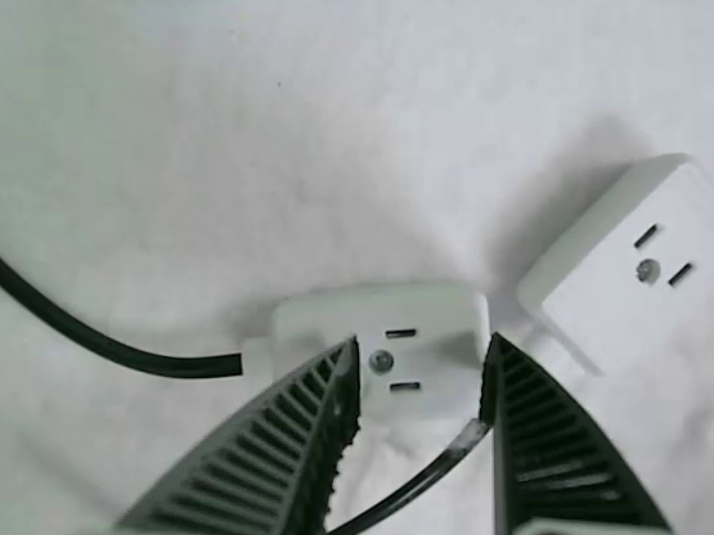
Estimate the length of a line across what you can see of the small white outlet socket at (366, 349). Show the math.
Actual size ≈ 2.8 cm
Endpoints: (364, 288), (370, 417)
Apparent size = √((370 − 364)² + (417 − 288)²) = 129 px
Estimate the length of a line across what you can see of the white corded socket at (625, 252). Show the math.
Actual size ≈ 3.1 cm
Endpoints: (586, 213), (687, 315)
Apparent size = √((687 − 586)² + (315 − 213)²) = 144 px
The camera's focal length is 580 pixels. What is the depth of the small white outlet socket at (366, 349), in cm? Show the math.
Depth = focal length × actual size ÷ apparent size = 580 × 2.8 ÷ 129 = 12.6 cm
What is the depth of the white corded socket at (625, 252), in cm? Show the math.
Depth = focal length × actual size ÷ apparent size = 580 × 3.1 ÷ 144 = 12.5 cm
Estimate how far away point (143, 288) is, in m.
0.138
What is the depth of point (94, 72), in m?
0.131
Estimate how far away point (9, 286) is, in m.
0.134
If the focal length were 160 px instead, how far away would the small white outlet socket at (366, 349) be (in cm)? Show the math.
Depth = focal length × actual size ÷ apparent size = 160 × 2.8 ÷ 129 = 3.5 cm
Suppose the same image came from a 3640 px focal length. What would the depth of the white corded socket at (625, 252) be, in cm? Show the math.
Depth = focal length × actual size ÷ apparent size = 3640 × 3.1 ÷ 144 = 78.4 cm
